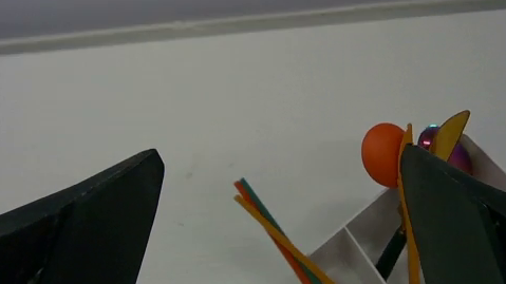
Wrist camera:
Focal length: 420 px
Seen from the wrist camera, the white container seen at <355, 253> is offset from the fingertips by 5.0 centimeters to the right.
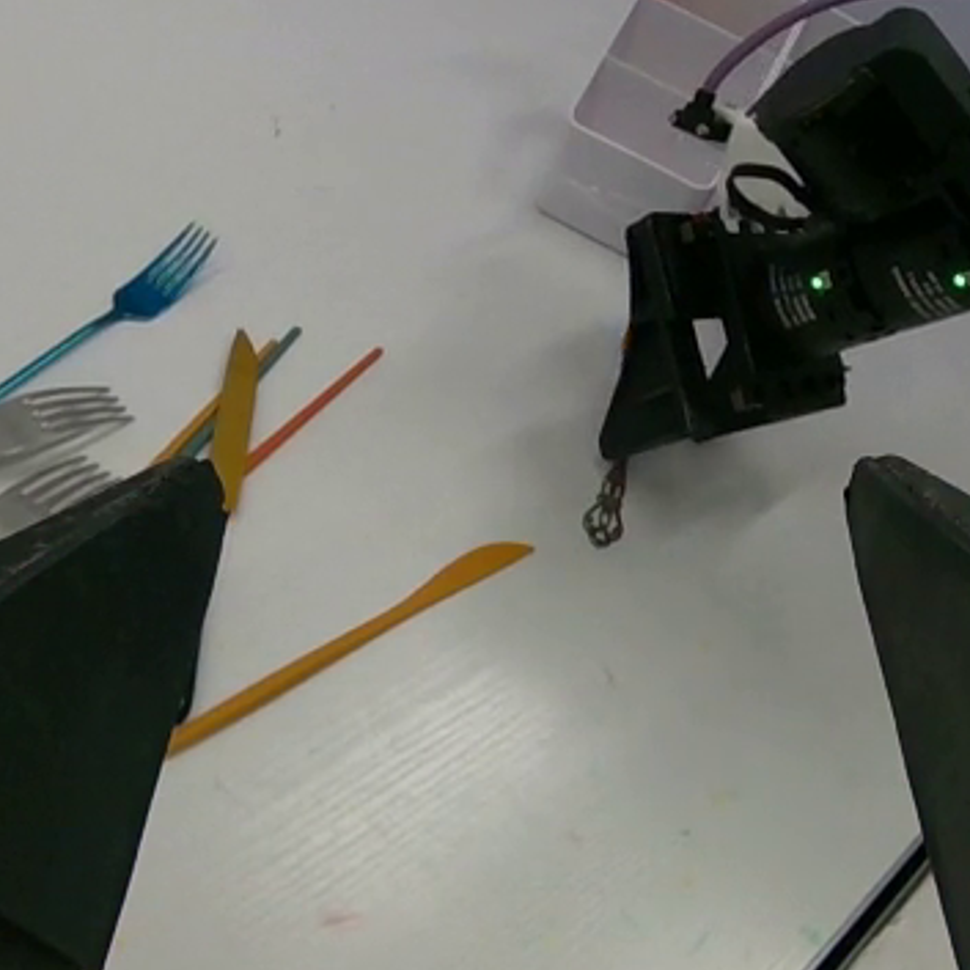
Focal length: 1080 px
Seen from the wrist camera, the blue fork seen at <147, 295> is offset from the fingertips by 20.0 centimeters to the left.
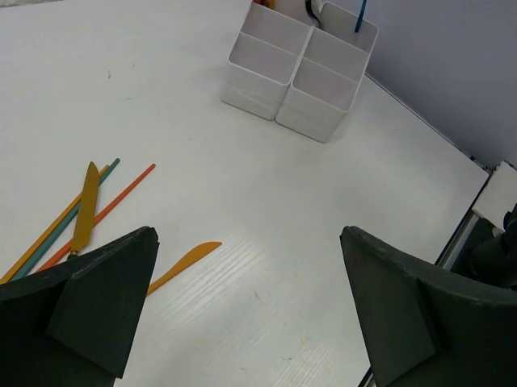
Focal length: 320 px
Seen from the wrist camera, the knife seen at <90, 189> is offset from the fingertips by 17.9 centimeters to the left.
